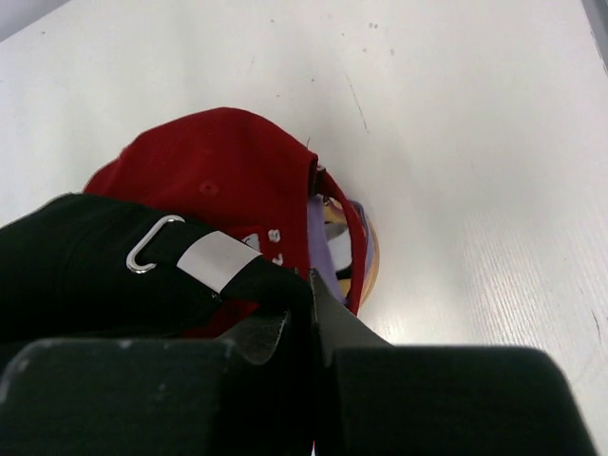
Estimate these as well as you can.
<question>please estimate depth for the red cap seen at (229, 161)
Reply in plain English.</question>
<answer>189 mm.</answer>
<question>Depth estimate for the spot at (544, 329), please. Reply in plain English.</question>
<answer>About 325 mm from the camera.</answer>
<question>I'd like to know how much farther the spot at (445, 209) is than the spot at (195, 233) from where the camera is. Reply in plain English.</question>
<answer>Estimated 223 mm.</answer>
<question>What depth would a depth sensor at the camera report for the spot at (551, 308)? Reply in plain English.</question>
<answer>About 324 mm from the camera.</answer>
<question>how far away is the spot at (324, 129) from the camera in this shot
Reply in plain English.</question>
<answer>Close to 397 mm.</answer>
